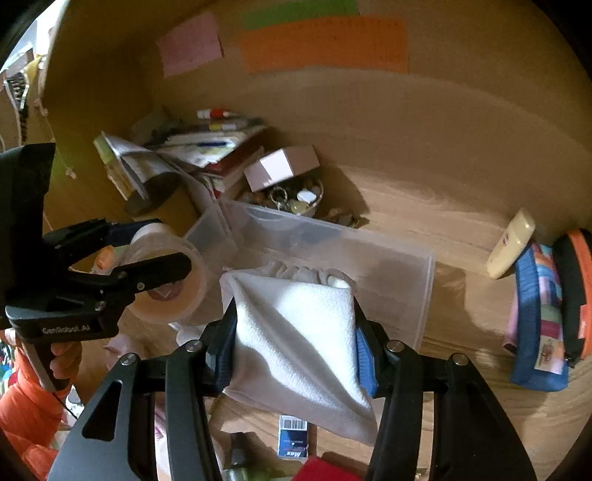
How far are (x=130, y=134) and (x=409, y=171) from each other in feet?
1.407

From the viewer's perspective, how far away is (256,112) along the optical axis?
11.17 inches

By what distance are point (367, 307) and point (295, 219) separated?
12.5 cm

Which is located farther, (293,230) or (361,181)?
(361,181)

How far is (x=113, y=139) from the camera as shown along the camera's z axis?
20.4 centimetres

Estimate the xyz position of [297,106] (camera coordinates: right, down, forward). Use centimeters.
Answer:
(0.6, -17.9, 25.2)

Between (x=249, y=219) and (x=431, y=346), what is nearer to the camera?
(x=431, y=346)

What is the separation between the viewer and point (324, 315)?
9.4 centimetres

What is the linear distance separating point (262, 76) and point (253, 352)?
0.999 feet

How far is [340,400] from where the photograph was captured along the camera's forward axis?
0.237ft

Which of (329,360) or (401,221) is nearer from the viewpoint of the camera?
(329,360)

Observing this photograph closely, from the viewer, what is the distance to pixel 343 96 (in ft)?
0.711

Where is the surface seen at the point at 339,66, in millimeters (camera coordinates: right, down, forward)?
(51, -197, 189)

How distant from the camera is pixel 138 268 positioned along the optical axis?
0.111 meters

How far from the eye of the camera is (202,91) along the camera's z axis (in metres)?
0.284

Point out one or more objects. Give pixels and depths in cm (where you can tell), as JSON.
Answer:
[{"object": "barcoded packet", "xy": [293, 437], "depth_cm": 15.5}, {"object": "cream squeeze tube", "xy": [513, 244]}, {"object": "white folded cloth", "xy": [296, 333], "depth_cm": 9.1}]

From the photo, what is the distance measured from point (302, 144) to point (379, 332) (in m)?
0.273

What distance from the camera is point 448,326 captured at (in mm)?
201
